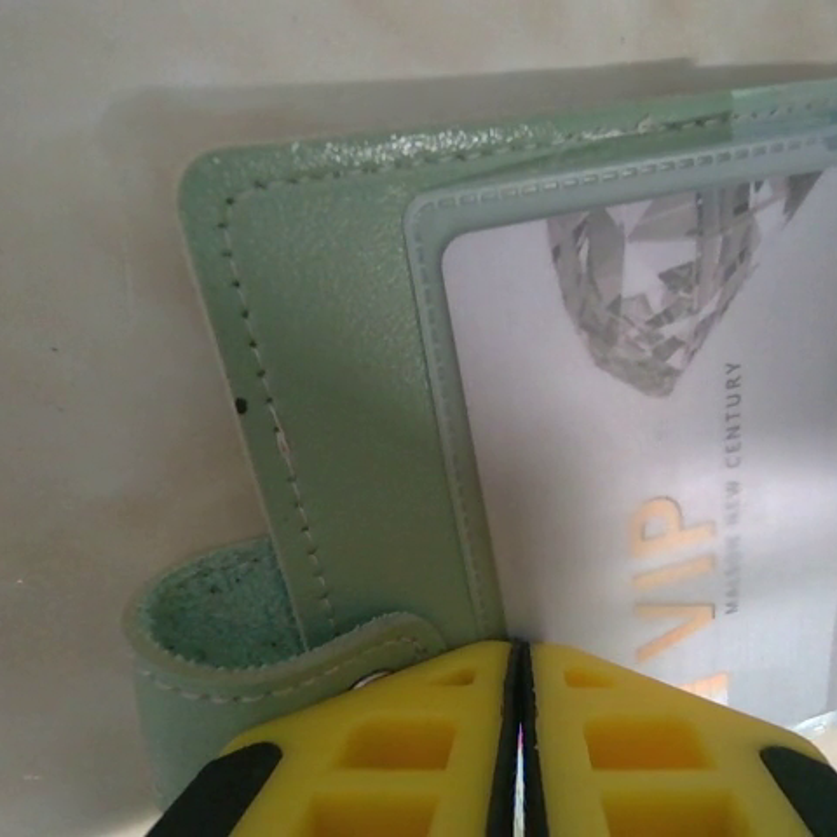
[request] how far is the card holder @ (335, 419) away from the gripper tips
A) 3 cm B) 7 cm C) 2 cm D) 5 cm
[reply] D
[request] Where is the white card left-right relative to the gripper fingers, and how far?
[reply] 2 cm to the right
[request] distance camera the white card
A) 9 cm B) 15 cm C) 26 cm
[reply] A
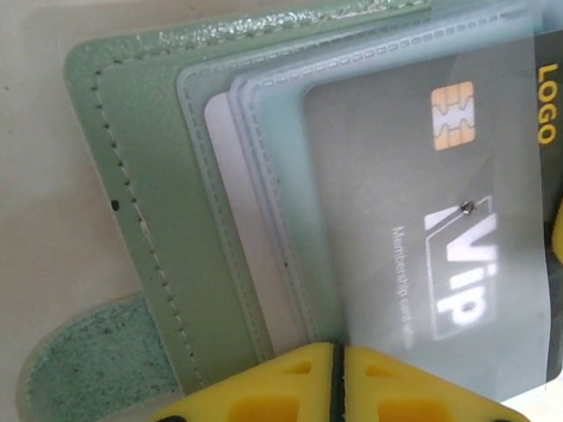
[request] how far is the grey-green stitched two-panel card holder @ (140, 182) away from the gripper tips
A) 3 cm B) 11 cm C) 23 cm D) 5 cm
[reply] D
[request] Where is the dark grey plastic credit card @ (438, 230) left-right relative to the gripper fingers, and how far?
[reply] 2 cm to the right
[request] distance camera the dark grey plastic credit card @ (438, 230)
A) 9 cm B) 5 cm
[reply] A
